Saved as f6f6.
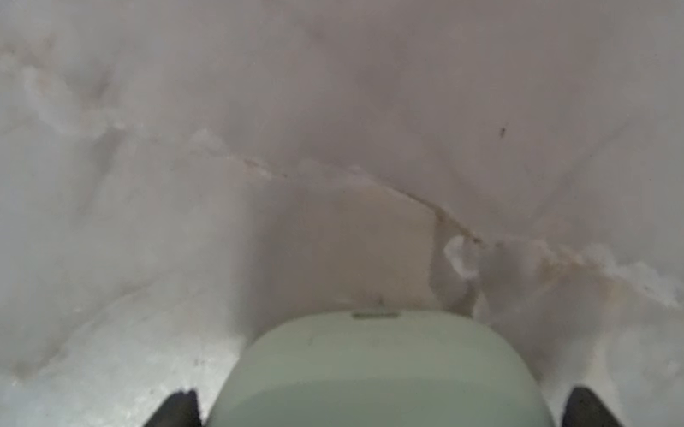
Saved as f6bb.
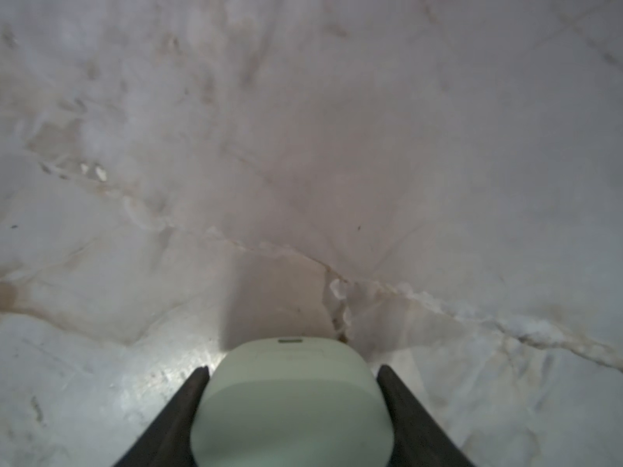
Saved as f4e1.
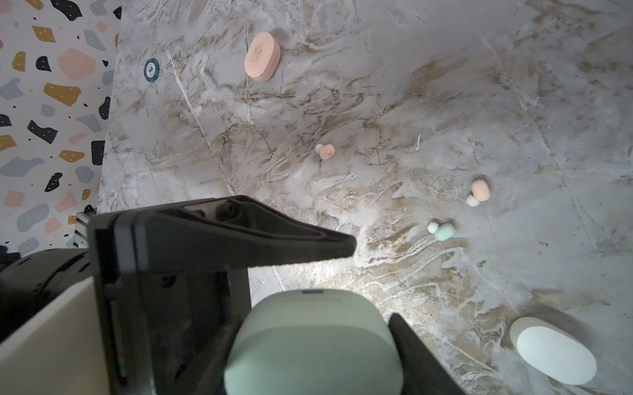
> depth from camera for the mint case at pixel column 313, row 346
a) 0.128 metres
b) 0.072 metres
b
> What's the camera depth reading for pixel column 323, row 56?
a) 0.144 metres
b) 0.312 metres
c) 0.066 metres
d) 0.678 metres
b
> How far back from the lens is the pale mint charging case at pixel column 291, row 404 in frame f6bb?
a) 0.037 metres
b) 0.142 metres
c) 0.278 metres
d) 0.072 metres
d
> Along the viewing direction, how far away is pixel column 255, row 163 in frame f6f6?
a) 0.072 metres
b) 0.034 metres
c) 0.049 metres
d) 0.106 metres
d
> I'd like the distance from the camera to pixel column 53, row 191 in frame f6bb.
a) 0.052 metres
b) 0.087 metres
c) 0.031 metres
b
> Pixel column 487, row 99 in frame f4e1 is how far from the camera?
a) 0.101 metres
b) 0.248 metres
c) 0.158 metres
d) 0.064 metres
b
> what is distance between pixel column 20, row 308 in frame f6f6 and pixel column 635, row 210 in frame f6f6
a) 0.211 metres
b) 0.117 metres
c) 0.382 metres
b
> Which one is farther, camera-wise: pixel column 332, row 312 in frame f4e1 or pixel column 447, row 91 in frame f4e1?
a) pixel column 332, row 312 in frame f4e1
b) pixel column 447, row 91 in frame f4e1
b
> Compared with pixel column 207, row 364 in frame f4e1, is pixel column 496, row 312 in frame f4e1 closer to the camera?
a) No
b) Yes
a
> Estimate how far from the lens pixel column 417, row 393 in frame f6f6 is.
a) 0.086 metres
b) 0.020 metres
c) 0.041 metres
a
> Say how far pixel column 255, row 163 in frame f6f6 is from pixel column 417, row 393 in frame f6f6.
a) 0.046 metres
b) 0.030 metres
a
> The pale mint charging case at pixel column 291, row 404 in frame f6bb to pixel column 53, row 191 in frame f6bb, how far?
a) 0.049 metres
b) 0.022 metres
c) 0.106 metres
c
